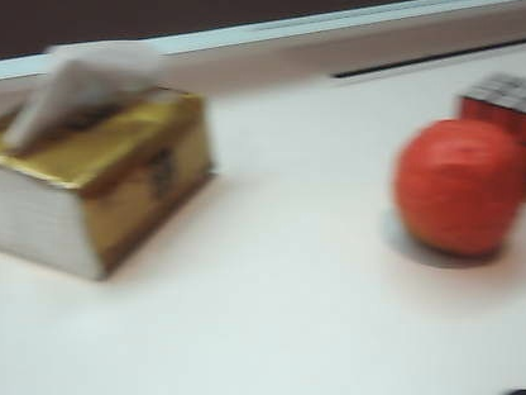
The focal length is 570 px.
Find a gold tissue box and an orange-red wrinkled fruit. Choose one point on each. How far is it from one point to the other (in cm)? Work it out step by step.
Gold tissue box: at (70, 203), depth ~ 28.7 cm
Orange-red wrinkled fruit: at (463, 172), depth ~ 28.9 cm
Difference in the image plane ~ 19.7 cm
Depth difference = 28.9 - 28.7 = 0.2 cm
Straight-line distance = sqrt(difference in the image plane**2 + depth difference**2) = sqrt(19.7**2 + 0.2**2) = 19.7 cm
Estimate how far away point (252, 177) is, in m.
0.404
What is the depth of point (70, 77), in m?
0.314
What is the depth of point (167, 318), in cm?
29.3
